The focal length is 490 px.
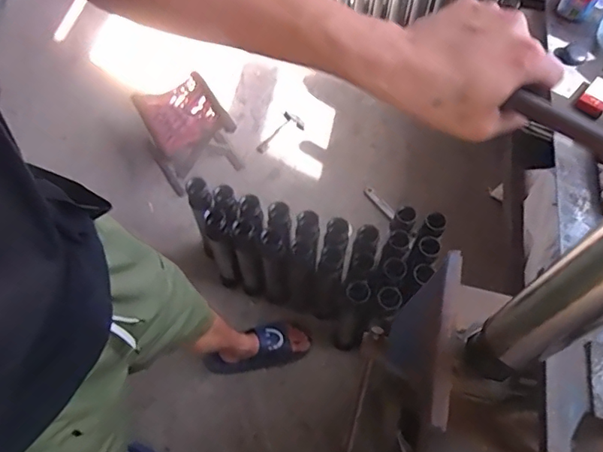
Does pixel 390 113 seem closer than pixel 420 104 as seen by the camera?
No

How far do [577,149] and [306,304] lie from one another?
807 millimetres

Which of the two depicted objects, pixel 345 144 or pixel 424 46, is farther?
pixel 345 144

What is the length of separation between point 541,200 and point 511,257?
0.189 meters

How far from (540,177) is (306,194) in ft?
2.428

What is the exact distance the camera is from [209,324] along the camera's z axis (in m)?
1.030

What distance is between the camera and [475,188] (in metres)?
1.649

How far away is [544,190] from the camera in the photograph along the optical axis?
1.473 meters

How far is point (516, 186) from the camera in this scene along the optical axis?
155.4cm

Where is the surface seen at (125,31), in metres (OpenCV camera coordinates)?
(-0.764, -0.847, 2.155)

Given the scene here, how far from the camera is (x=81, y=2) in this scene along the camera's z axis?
2171mm

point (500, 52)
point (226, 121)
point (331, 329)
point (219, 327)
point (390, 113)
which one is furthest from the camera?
point (390, 113)

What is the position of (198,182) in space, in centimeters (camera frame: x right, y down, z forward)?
(-26.5, -11.1, 127.4)

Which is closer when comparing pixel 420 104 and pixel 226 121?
pixel 420 104

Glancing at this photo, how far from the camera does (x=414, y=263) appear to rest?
3.882ft

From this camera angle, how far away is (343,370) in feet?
4.552

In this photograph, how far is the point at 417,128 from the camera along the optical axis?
176.8cm

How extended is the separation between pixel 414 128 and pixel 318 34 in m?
1.504

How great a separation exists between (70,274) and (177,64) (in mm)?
1851

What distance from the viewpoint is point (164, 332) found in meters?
0.782

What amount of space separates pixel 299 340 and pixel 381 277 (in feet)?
1.308

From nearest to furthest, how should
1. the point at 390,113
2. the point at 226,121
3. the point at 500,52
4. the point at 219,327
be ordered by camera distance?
the point at 500,52 < the point at 219,327 < the point at 226,121 < the point at 390,113

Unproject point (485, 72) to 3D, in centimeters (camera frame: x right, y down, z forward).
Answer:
(12.2, -10.1, 32.8)
